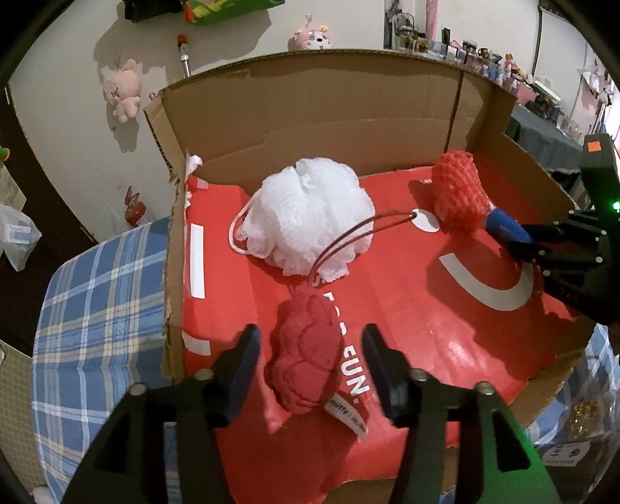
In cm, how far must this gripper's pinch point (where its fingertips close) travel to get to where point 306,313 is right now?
1.1

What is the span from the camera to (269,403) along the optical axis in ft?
0.385

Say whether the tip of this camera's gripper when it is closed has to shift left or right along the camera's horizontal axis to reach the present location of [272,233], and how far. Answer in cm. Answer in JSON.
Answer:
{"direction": "left", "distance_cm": 2.2}

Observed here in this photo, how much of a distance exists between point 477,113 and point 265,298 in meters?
0.313

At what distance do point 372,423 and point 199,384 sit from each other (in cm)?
10.7

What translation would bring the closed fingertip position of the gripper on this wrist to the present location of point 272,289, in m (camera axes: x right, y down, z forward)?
(-0.027, -0.021, 0.038)

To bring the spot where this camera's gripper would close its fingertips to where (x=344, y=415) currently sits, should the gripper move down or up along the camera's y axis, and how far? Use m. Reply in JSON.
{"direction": "down", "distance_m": 0.051}

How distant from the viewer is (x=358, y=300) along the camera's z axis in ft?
0.546

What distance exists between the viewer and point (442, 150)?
23.1cm

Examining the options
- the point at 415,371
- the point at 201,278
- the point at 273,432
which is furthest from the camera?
the point at 201,278

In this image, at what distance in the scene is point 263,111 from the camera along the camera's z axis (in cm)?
15.4

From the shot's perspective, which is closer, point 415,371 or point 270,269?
point 415,371

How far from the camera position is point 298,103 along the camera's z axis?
156 mm

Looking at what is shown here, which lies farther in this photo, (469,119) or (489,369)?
(469,119)

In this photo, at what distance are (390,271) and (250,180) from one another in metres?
0.147

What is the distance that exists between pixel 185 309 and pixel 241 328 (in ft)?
0.120

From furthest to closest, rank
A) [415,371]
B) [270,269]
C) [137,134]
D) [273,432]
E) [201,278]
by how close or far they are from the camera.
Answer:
[137,134]
[270,269]
[201,278]
[273,432]
[415,371]

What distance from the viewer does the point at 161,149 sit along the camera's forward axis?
0.395ft

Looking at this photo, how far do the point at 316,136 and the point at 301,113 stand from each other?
1.08 inches

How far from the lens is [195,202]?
16.6 centimetres

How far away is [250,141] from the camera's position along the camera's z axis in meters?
0.173

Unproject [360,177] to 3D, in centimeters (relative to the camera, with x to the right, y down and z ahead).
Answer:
(5.4, -9.9, 24.0)

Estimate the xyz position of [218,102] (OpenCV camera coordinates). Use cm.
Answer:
(-6.8, -12.4, 13.5)

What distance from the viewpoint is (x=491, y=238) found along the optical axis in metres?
0.193

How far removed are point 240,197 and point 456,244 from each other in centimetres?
20.2

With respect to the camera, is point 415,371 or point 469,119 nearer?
point 415,371

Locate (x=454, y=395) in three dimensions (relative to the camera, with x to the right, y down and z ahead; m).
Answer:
(0.054, 0.047, 0.067)
